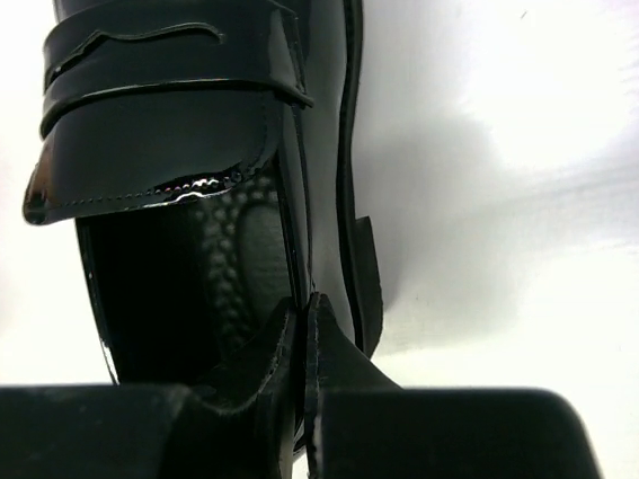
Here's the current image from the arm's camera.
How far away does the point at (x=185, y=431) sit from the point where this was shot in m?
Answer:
about 0.034 metres
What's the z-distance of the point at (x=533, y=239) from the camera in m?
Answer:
about 0.217 metres
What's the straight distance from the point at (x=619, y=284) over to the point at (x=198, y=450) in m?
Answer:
about 0.229 metres
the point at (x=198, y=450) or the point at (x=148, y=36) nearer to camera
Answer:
the point at (x=198, y=450)
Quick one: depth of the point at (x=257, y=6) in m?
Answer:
about 0.130 metres
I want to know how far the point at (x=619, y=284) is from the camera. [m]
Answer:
about 0.208 metres
